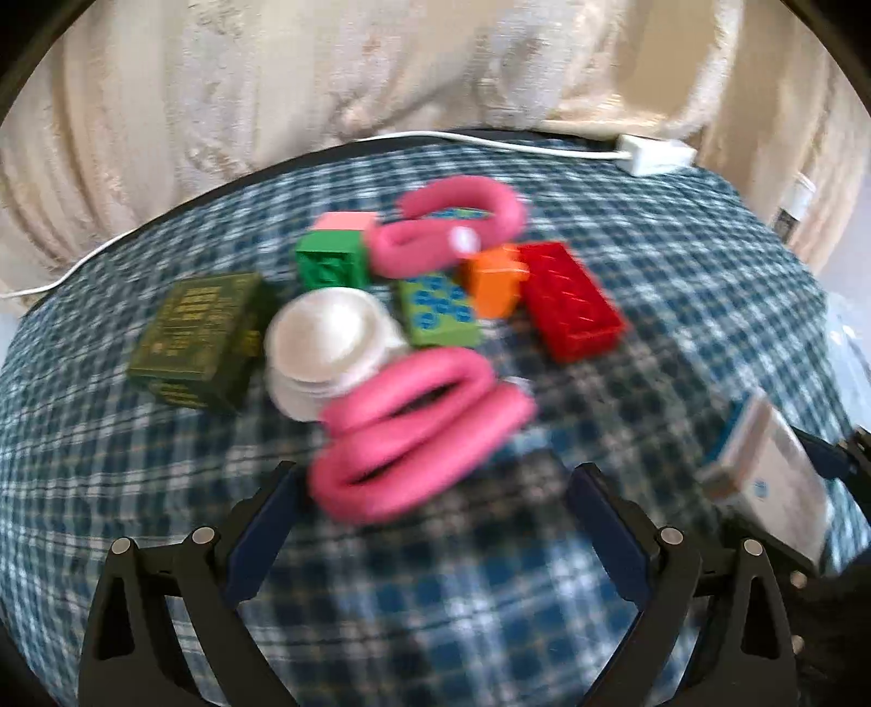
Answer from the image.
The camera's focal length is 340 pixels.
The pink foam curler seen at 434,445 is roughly 47 mm across.
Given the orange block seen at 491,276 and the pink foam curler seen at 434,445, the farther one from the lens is the orange block.
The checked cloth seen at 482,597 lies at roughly 94 mm from the camera.
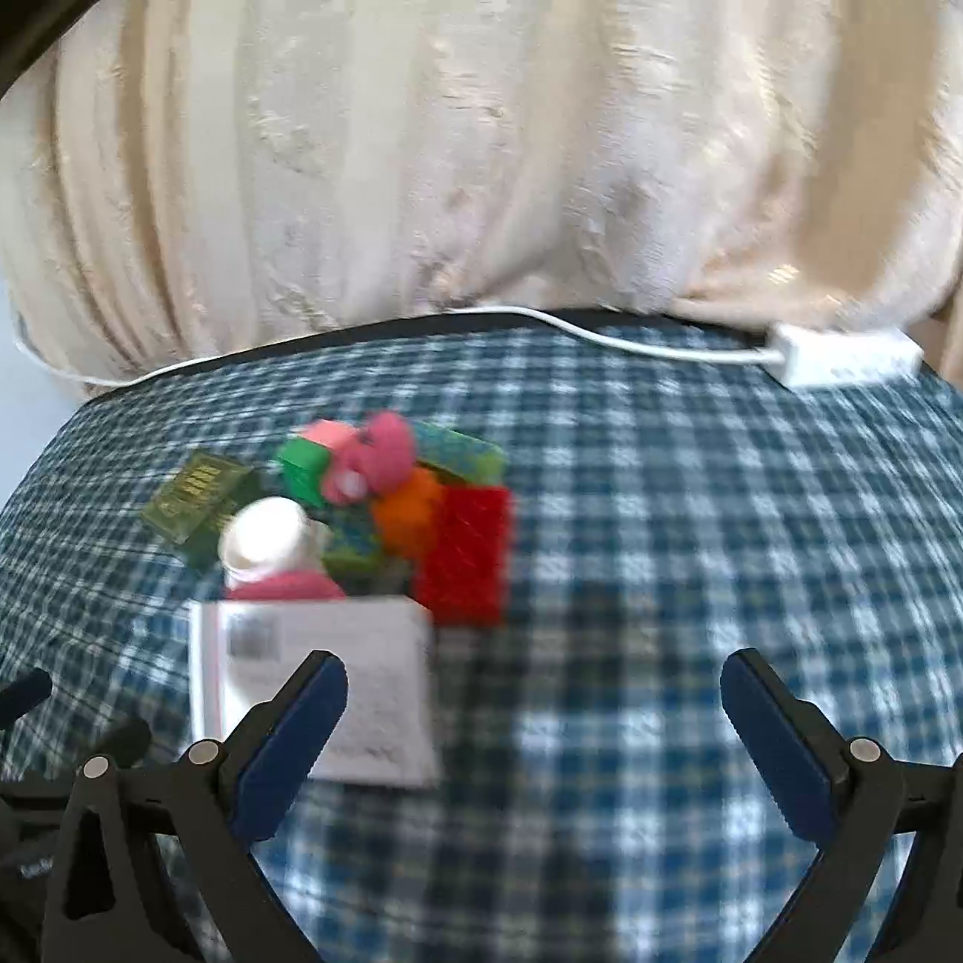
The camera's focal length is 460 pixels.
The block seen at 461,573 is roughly 33 mm across.
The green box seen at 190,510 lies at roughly 205 mm from the camera.
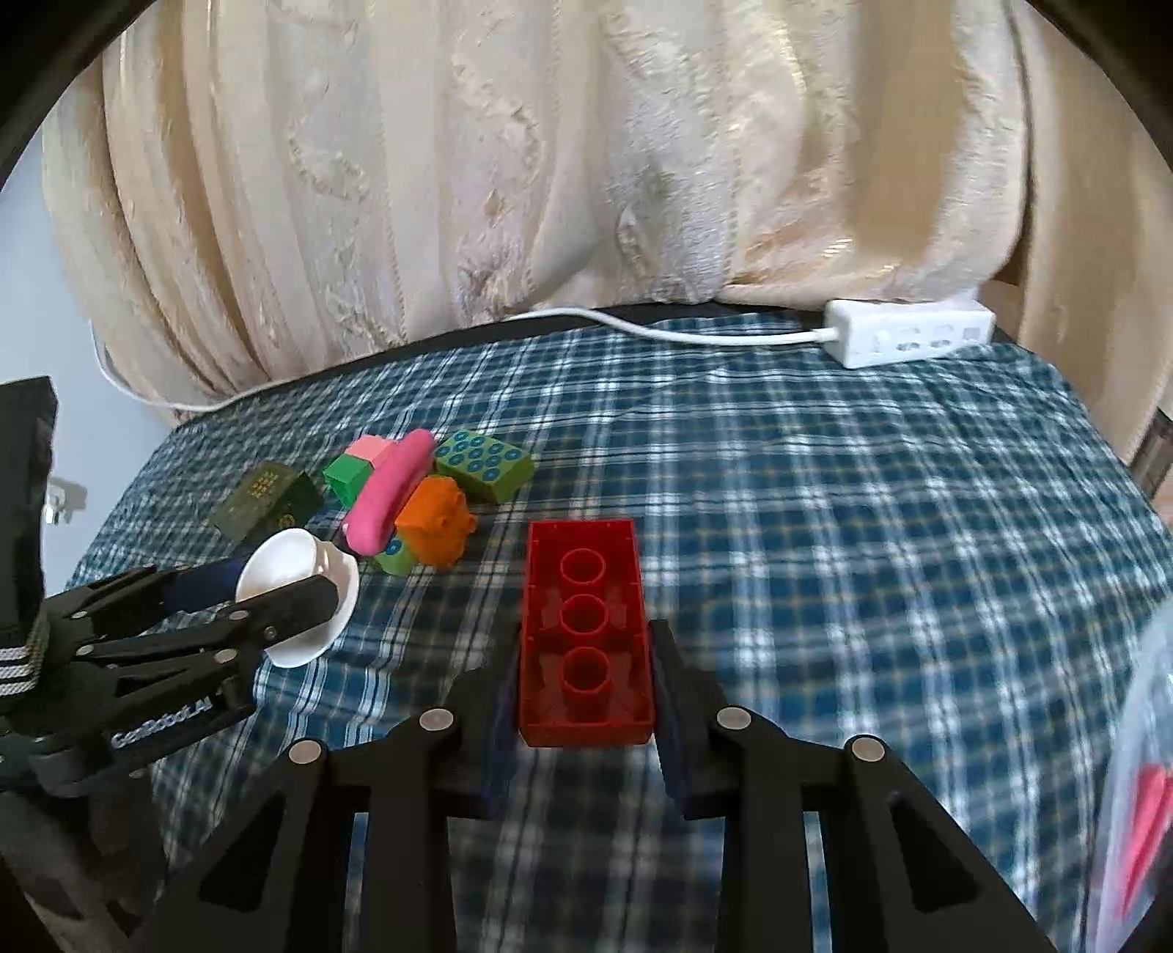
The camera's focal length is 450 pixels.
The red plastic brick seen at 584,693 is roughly 31 mm across.
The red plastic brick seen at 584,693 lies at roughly 95 mm from the camera.
